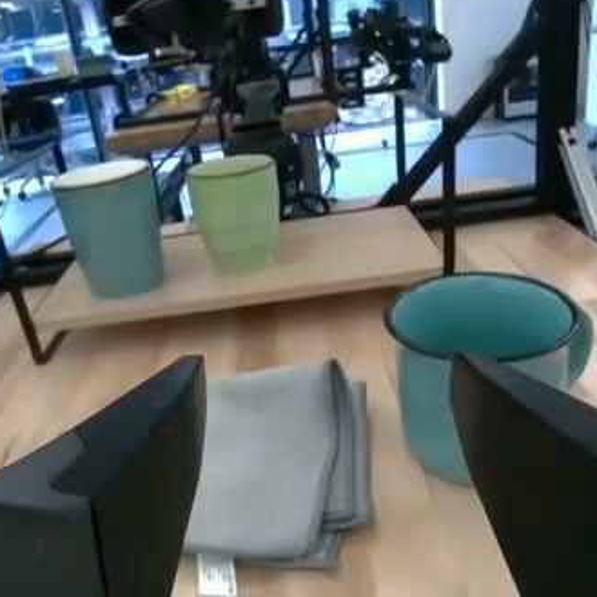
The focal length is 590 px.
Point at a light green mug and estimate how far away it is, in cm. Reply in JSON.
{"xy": [234, 191], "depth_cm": 54.7}
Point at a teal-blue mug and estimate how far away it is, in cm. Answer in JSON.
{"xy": [492, 314], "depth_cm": 38.8}
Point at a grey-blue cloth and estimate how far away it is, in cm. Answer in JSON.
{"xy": [283, 490], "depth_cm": 35.3}
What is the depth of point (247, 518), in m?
0.338
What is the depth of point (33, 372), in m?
0.560
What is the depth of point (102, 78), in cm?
352.6
